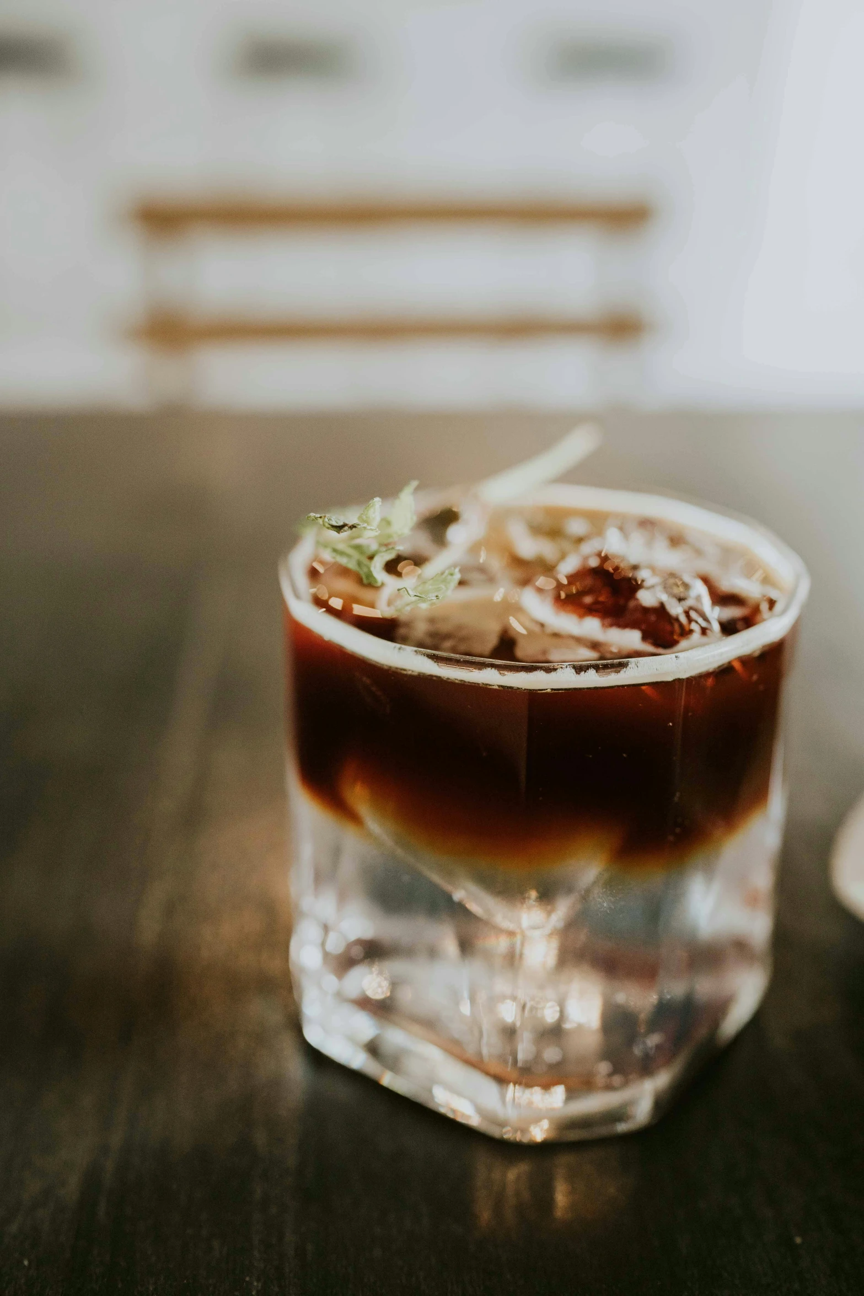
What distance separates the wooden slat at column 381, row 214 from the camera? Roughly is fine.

Approximately 59 inches.

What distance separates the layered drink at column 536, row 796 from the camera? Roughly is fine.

Approximately 10 inches.

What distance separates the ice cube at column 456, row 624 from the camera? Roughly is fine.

Approximately 11 inches.

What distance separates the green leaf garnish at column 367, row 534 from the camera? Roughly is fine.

Approximately 11 inches.

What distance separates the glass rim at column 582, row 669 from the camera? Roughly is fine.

Approximately 10 inches.

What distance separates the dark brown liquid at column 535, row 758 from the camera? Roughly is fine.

Approximately 10 inches.

